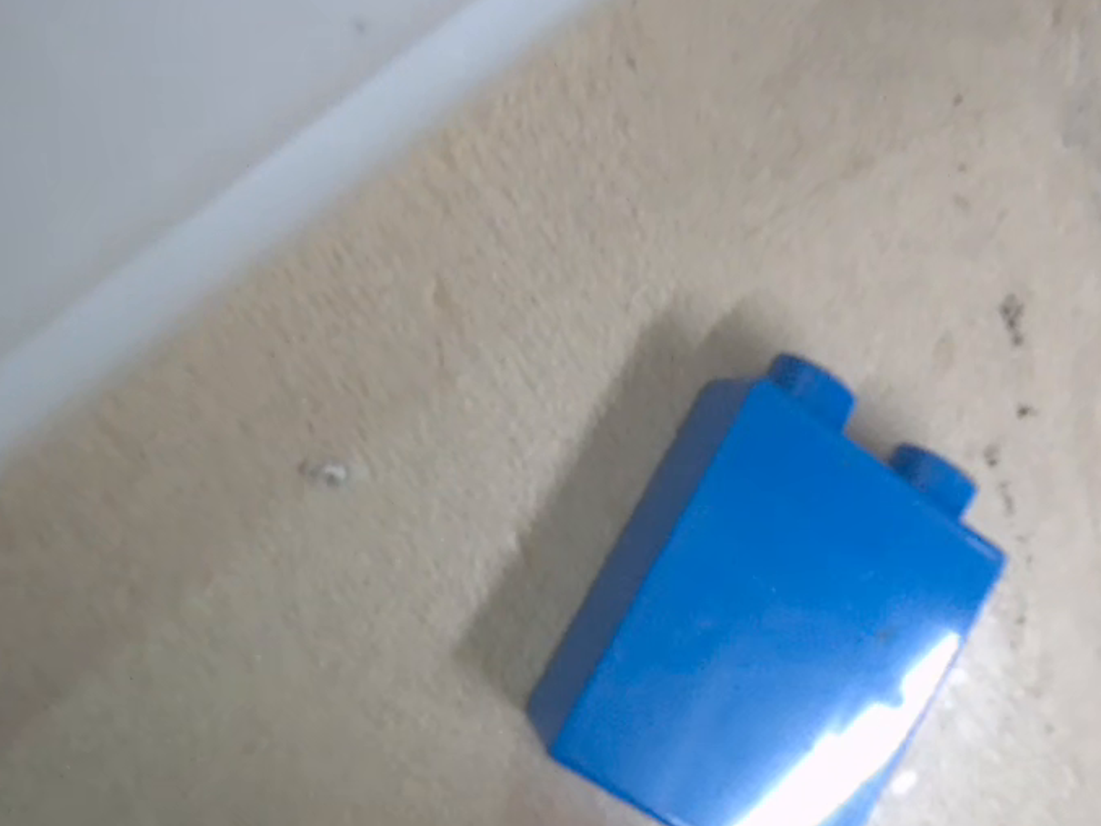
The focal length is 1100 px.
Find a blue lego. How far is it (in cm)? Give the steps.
Location: (796, 579)
Edges: (662, 822), (868, 456)
Apparent size = √((868 - 662)² + (822 - 456)²) = 420 px
Real size ≈ 3.8 cm
Distance from the camera = focal length · real size / apparent size = 1100 · 3.8 / 420 = 10.0 cm
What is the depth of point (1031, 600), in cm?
12.8
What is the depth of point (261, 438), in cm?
10.8
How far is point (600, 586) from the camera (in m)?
0.113
